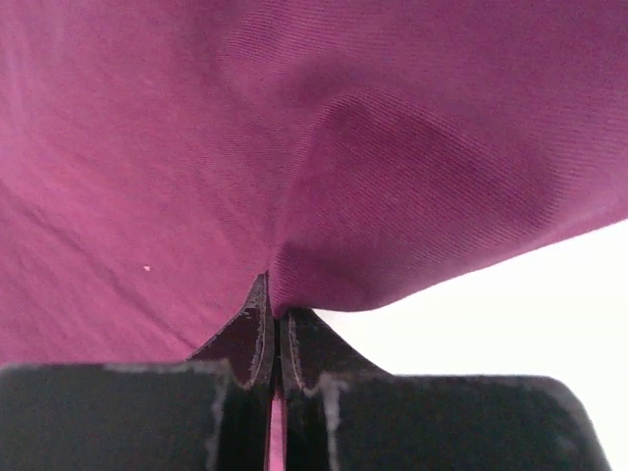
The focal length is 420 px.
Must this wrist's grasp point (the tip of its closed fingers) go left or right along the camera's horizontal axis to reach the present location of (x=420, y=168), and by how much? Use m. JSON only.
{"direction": "right", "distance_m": 0.041}

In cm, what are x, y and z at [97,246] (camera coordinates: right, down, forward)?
(-12.0, 0.6, 22.6)

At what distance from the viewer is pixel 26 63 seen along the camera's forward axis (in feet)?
0.642

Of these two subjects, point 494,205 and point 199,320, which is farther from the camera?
point 199,320

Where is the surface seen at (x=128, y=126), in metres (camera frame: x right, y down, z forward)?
(-0.082, -0.048, 0.181)

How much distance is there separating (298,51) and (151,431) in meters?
0.119

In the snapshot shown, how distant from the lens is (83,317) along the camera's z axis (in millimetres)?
247

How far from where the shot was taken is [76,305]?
24.7 centimetres

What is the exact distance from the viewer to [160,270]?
0.211 metres

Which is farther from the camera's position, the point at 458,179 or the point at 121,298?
the point at 121,298

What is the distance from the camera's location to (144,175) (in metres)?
0.189

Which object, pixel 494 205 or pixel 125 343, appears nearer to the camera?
pixel 494 205

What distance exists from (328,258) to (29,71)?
18.5cm

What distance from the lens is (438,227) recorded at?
0.113 metres

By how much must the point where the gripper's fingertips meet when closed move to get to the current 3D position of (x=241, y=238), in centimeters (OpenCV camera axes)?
(-1.8, -1.5, 2.8)

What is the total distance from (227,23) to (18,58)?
5.29 inches

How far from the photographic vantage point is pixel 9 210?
0.812 feet

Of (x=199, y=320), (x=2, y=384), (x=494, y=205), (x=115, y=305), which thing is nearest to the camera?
(x=2, y=384)

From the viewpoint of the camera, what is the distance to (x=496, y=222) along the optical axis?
10.9 centimetres

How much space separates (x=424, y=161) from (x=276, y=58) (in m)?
0.058

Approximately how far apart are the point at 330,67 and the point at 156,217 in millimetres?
115

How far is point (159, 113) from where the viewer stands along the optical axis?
0.556 feet

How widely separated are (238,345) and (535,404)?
0.061m

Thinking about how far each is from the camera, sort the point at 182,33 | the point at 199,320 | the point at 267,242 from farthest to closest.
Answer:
the point at 199,320, the point at 267,242, the point at 182,33

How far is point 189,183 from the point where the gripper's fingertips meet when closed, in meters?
0.064

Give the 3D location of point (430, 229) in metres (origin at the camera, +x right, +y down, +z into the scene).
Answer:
(0.030, -0.002, 0.114)

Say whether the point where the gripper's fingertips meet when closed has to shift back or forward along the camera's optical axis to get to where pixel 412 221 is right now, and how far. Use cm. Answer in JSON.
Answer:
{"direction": "back", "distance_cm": 3.4}
